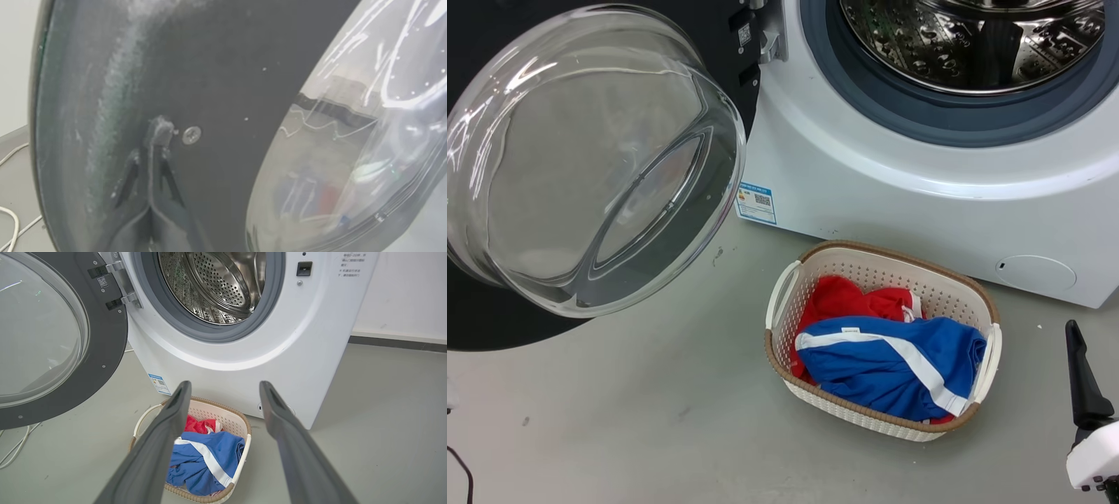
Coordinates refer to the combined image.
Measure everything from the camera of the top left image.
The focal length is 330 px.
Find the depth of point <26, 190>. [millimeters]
Maybe 737mm.
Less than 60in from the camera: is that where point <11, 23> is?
yes
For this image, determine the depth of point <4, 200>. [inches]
The camera is 28in from point <4, 200>.
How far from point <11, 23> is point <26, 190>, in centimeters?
Straight line: 41cm.
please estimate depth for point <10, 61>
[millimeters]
The camera is 744mm from point <10, 61>.
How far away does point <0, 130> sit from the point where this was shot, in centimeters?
79cm.
